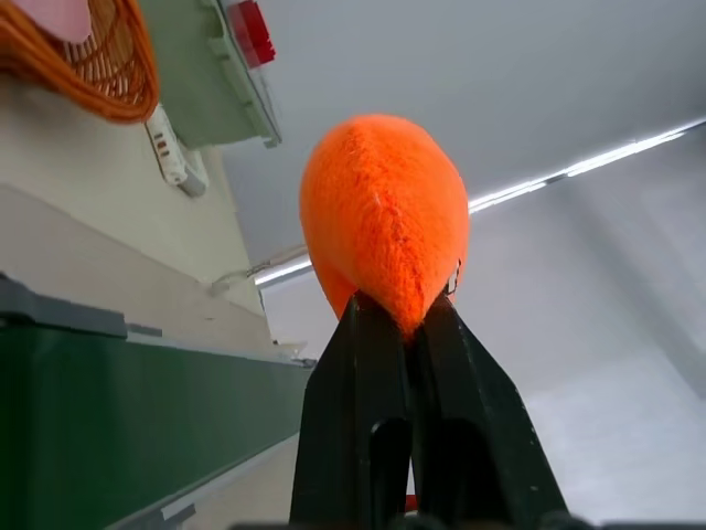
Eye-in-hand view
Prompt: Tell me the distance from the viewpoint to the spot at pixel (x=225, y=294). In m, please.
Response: about 0.594 metres

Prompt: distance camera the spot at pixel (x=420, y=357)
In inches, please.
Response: about 2.8 inches

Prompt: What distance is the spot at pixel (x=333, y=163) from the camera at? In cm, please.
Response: about 9.4 centimetres

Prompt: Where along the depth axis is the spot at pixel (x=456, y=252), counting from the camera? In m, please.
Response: about 0.087 metres

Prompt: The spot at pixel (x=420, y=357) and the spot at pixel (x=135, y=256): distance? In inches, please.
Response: about 14.8 inches

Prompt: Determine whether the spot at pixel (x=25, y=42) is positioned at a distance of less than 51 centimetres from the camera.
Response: yep

